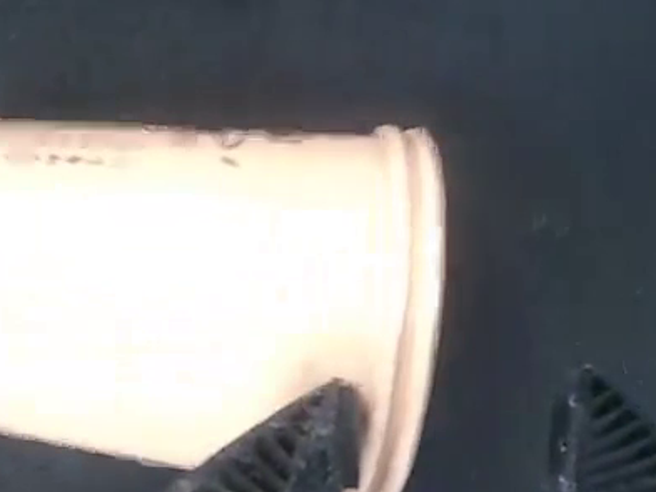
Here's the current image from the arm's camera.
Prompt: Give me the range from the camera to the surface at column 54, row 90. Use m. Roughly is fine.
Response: 0.16 meters

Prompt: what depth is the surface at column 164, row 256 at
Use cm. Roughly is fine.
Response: 13 centimeters

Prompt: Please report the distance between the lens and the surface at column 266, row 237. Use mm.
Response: 132 millimeters

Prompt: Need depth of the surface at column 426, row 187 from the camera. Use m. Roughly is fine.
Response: 0.14 meters

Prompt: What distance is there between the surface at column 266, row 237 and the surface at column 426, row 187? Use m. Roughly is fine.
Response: 0.03 meters

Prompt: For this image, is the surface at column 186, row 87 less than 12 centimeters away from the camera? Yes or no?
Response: No

